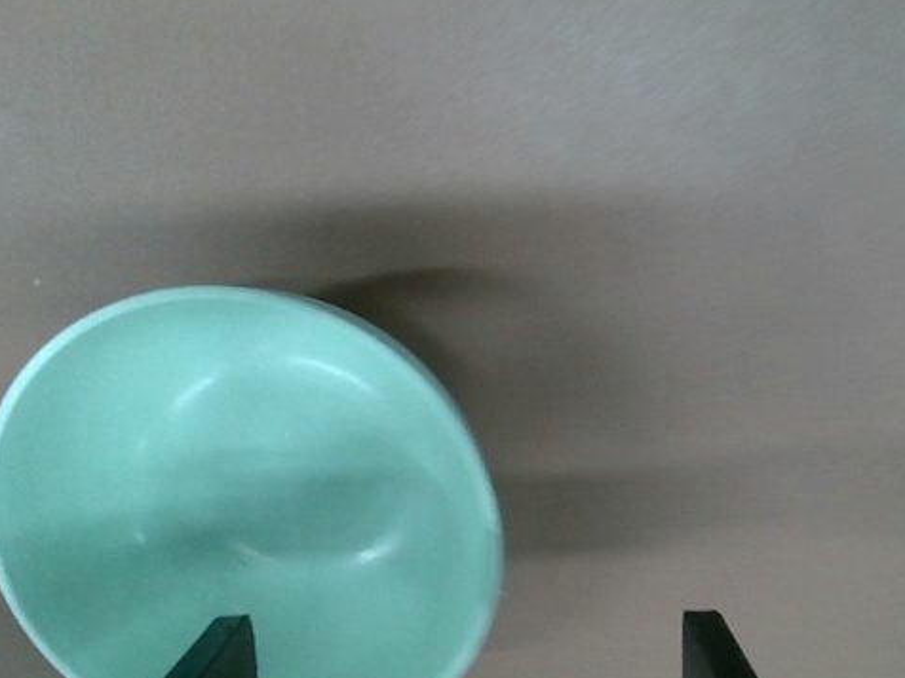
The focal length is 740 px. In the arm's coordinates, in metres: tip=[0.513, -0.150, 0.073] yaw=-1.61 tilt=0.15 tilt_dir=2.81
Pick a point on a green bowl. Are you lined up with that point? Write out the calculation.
Green bowl: at (240, 511)
Spot straight below the gripper: (483, 539)
Offset right in the picture ~ -0.083 m
Offset up in the picture ~ -0.010 m (as if seen from straight overhead; perspective puts the point's pixel above the landing spot)
Picture right, in the arm's axes = (cos(yaw), sin(yaw)) = (cos(-1.61), sin(-1.61)) = (-0.039, -0.999)
Picture up, in the arm's axes = (-sin(yaw), cos(yaw)) = (0.999, -0.039)
Move = offset right * picture right + offset up * picture up = -0.083 * (-0.039, -0.999) + (-0.010) * (0.999, -0.039) = (-0.007, 0.083) m
New position = tip + move = (0.513, -0.150) + (-0.007, 0.083) = (0.506, -0.067) m
Length of the move = sqrt((-0.007)**2 + 0.083**2) = 0.083 m
Lined up (within 0.02 m)? 0.083 >= 0.02, so no
